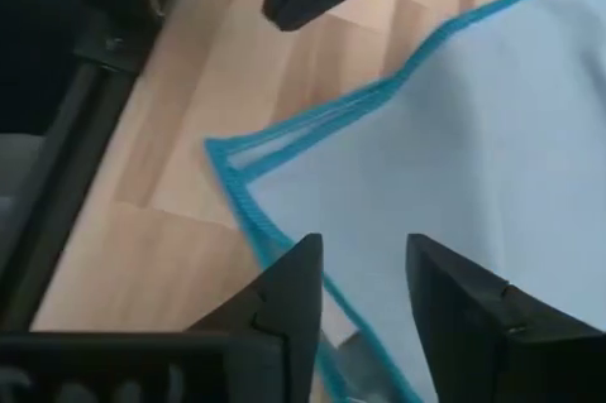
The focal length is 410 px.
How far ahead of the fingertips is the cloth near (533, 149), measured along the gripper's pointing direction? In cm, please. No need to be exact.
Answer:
10 cm.
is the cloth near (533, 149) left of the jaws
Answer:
No.
